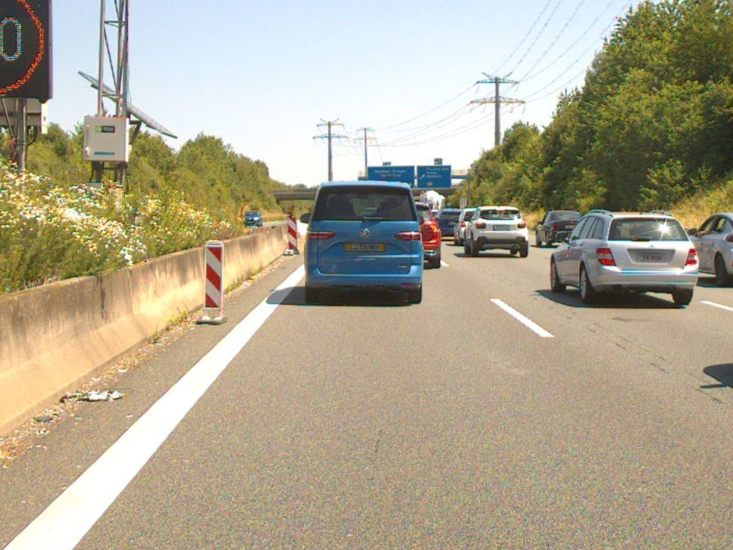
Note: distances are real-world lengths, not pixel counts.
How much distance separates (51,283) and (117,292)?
6.46 ft

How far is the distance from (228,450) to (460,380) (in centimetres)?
367

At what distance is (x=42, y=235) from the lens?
1096 cm

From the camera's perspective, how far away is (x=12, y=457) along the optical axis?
24.6ft

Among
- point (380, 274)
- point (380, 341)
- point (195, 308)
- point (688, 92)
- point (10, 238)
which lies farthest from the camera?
point (688, 92)

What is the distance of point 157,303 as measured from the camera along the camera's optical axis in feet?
48.6

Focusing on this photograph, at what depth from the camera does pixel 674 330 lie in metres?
15.4

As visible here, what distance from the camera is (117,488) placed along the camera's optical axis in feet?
21.8

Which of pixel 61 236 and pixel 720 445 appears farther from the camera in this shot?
pixel 61 236

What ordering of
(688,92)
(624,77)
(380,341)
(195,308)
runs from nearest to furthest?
(380,341)
(195,308)
(688,92)
(624,77)

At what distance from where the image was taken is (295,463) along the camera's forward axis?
24.3 ft

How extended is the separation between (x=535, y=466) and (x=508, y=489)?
0.67 meters

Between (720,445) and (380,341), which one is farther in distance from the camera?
(380,341)

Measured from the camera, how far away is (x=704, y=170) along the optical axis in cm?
6442

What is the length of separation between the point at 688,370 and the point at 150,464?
19.9 feet

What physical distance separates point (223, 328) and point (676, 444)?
27.4ft

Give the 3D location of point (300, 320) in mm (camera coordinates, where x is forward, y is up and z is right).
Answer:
(16473, -581, -878)

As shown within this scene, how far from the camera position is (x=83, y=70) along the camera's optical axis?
59.2 feet

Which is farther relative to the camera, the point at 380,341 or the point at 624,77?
the point at 624,77

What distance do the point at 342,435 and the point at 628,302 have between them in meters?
12.4

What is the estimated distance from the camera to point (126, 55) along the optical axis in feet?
57.7

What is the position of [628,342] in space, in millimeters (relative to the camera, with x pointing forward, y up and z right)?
(14097, -740, 3021)

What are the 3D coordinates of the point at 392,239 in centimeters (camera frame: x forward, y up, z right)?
(1885, 53, 40)
